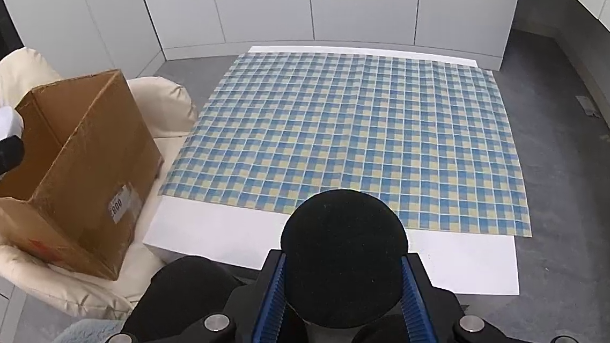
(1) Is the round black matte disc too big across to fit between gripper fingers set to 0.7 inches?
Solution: Yep
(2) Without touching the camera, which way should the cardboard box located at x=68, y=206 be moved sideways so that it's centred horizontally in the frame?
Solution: right
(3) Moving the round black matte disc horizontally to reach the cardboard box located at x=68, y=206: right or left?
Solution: left
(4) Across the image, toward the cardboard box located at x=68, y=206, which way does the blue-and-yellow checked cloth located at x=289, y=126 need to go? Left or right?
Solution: left
